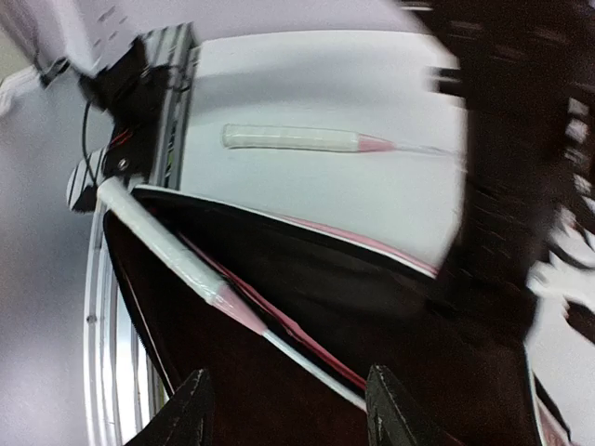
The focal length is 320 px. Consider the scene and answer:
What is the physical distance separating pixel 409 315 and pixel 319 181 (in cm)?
18.4

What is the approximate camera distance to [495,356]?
0.264 meters

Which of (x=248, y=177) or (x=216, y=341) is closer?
(x=216, y=341)

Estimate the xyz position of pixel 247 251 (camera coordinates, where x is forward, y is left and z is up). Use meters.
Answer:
(0.298, 0.041, -0.026)

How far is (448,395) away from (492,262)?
0.627ft

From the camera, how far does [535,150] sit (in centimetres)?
10.5

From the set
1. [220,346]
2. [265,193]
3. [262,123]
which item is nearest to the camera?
[220,346]

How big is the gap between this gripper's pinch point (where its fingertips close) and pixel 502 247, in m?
0.125

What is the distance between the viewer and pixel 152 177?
0.374 m

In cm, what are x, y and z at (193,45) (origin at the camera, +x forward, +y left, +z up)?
(47.6, 16.7, 30.6)

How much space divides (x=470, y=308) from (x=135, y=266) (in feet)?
0.861

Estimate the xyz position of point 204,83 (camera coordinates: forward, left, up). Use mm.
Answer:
(442, 130, 213)

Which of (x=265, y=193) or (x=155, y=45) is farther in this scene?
(x=155, y=45)

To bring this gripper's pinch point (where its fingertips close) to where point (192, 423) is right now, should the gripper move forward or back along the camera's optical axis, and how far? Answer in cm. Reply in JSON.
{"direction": "back", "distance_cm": 2.0}

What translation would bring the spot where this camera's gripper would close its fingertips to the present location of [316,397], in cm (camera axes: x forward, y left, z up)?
(17.4, -2.4, -10.9)

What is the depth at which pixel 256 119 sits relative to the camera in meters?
0.411

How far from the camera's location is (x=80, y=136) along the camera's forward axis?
411 millimetres

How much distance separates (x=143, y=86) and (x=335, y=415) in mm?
433

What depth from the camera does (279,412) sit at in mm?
264

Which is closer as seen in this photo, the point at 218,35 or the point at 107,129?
the point at 107,129

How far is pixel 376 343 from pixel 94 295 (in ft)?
1.047

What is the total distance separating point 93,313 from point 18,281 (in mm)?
158

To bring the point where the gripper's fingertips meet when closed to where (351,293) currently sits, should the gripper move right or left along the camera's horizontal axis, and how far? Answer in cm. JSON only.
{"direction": "right", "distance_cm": 5.5}

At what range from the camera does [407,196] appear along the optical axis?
363 mm

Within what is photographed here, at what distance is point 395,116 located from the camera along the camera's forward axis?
1.326 ft

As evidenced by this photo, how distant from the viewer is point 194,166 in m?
0.390

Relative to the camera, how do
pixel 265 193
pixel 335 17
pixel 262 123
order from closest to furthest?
1. pixel 265 193
2. pixel 262 123
3. pixel 335 17
